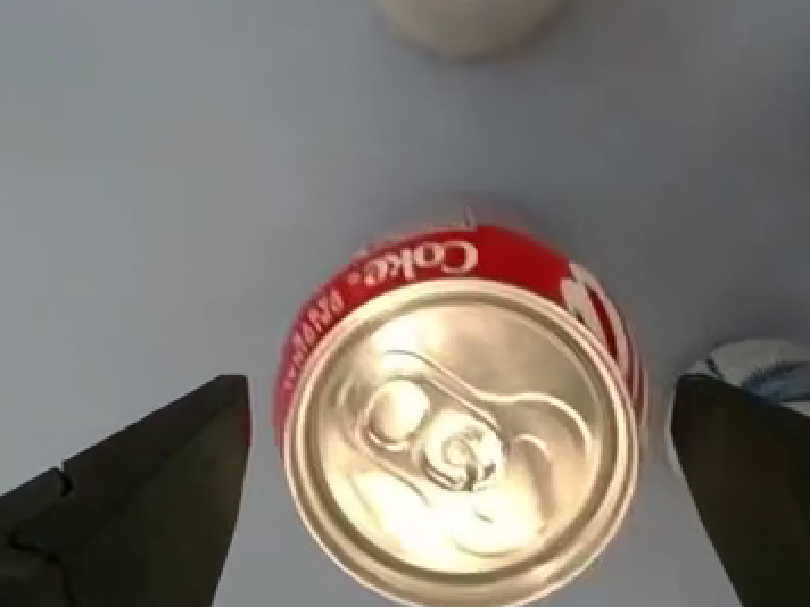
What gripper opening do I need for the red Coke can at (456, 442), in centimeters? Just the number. 5.5
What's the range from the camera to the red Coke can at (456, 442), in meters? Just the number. 0.106
